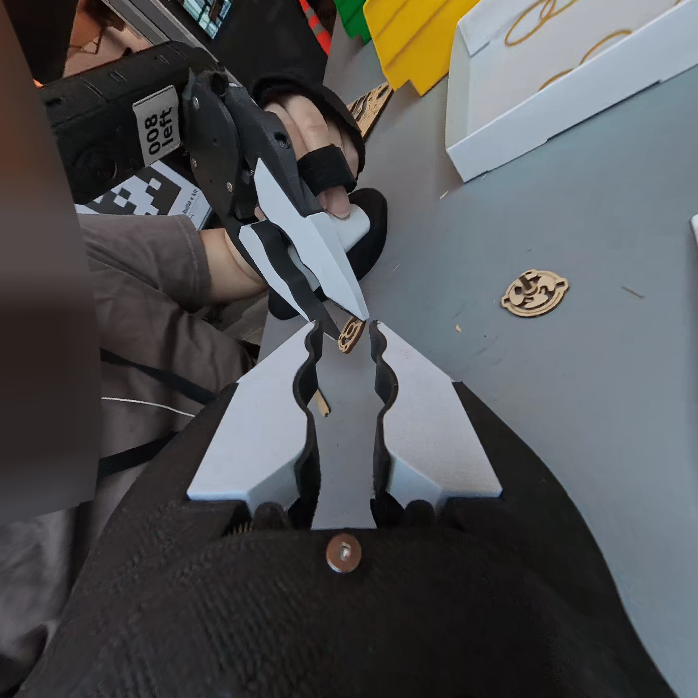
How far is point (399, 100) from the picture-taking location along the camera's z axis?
0.380m

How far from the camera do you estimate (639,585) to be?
0.334 ft

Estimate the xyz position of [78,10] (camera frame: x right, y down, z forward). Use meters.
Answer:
(-3.413, -4.276, 3.698)

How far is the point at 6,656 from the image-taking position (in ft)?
0.628

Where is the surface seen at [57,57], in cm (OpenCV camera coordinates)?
(-381.8, -381.4, 383.8)

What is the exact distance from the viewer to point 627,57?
0.156 meters

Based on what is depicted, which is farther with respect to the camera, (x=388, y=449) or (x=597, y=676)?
(x=388, y=449)

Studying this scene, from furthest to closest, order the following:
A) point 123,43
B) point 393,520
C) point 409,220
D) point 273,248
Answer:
point 123,43 > point 409,220 > point 273,248 > point 393,520

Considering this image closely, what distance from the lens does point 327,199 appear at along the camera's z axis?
17.5 centimetres

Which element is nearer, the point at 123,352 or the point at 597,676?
the point at 597,676

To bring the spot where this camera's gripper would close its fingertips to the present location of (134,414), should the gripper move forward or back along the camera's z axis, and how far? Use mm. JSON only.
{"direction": "forward", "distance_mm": 119}

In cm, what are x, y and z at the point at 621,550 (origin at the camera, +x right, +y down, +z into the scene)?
(10.0, 7.4, 10.8)

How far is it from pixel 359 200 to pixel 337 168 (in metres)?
0.157

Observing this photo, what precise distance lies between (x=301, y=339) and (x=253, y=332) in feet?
6.701

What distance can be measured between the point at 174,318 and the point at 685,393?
1.365 feet

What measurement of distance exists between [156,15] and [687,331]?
0.779 metres

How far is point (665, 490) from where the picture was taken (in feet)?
0.347

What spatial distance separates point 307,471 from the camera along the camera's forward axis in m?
0.076

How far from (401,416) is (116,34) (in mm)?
6607

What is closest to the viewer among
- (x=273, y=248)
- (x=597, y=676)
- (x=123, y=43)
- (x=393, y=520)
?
(x=597, y=676)

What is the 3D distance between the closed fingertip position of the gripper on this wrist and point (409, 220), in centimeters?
16.8

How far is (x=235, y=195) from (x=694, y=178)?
0.776 feet

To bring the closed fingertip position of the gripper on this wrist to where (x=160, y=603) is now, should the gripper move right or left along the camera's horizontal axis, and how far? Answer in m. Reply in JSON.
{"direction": "left", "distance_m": 0.027}

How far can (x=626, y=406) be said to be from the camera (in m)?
0.122

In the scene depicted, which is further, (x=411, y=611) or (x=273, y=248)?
(x=273, y=248)

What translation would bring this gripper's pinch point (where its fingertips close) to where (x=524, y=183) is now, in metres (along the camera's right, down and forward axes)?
(0.121, -0.100, 0.046)

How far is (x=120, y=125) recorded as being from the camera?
0.473ft
